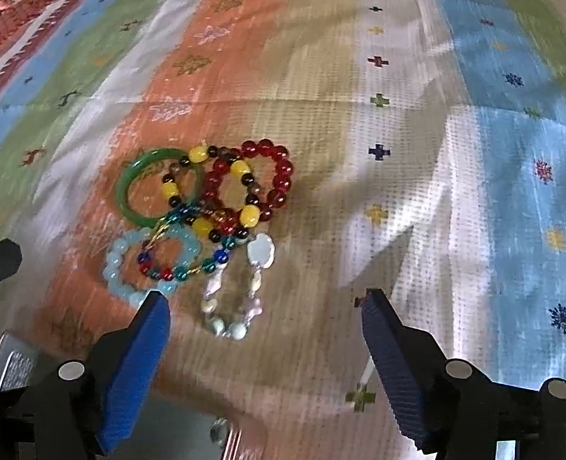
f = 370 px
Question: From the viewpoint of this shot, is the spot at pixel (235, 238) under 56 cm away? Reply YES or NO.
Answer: YES

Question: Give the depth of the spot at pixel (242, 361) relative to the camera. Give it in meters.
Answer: 0.203

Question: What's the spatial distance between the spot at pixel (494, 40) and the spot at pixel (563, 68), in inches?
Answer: 3.7

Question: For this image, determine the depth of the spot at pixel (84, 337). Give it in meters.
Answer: 0.217

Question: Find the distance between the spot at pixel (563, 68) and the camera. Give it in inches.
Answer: 11.7

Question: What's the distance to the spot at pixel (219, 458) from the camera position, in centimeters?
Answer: 12.5

